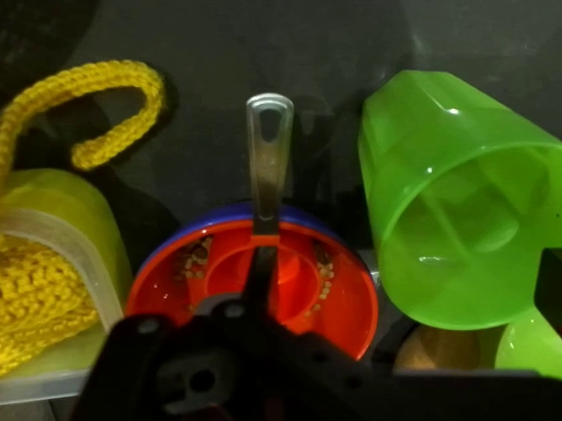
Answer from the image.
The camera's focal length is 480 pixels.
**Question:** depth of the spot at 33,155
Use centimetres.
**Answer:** 27cm from the camera.

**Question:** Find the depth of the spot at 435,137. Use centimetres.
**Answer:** Looks like 17cm.

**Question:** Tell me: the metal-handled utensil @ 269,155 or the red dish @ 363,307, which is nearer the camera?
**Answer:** I'd say the metal-handled utensil.

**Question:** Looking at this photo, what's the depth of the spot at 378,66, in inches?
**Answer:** It's 10in away.

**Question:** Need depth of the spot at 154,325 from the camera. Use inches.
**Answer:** The camera is 4in from the spot at 154,325.

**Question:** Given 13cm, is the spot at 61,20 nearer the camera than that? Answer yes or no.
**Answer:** No

